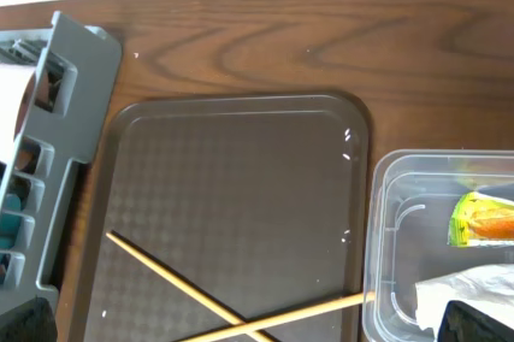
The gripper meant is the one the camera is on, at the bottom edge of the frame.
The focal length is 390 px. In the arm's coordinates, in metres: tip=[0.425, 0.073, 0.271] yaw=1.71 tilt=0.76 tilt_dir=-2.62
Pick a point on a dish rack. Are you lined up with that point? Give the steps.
Dish rack: at (72, 49)
Spot straight below the gripper: (347, 307)
Gap right in the picture ~ -0.268 m
Gap up in the picture ~ 0.270 m
Picture right, in the arm's axes = (cos(yaw), sin(yaw)) = (cos(1.71), sin(1.71)) = (-0.139, 0.990)
Picture up, in the arm's axes = (-sin(yaw), cos(yaw)) = (-0.990, -0.139)
Move = gap right * picture right + gap up * picture up = -0.268 * (-0.139, 0.990) + 0.270 * (-0.990, -0.139) = (-0.230, -0.303) m
Target = tip + move = (0.425, 0.073) + (-0.230, -0.303) = (0.195, -0.230) m
Length of the move = sqrt((-0.230)**2 + (-0.303)**2) = 0.380 m
Lined up (within 0.02 m)? 0.380 >= 0.02, so no
